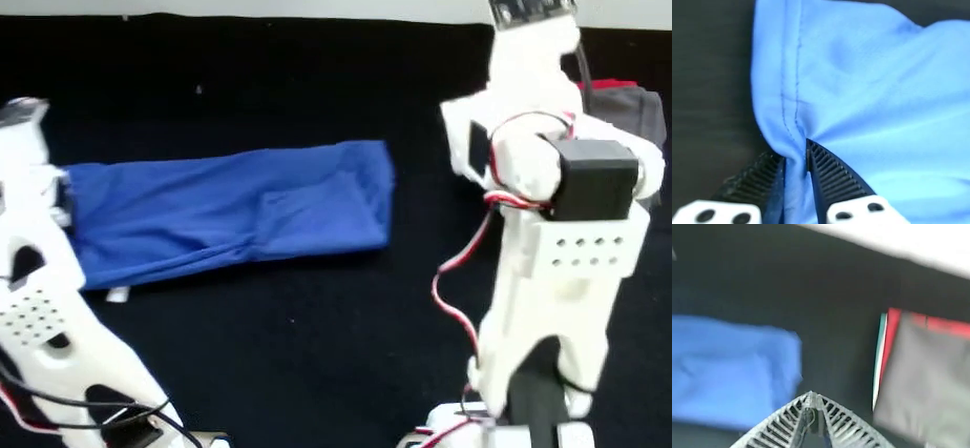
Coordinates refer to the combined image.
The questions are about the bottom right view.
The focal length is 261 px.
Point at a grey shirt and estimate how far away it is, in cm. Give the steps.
Position in the image: (948, 379)
Edge pixels: (933, 445), (969, 340)
Size in pixels = √((969 - 933)² + (445 - 340)²) = 111 px
True size ≈ 15.2 cm
Depth = focal length · true size / size in pixels = 261 · 15.2 / 111 = 35.7 cm
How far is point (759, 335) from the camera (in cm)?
37.9
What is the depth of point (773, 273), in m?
0.416
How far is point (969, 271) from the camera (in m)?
0.466
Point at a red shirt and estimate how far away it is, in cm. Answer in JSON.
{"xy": [954, 326], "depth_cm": 36.5}
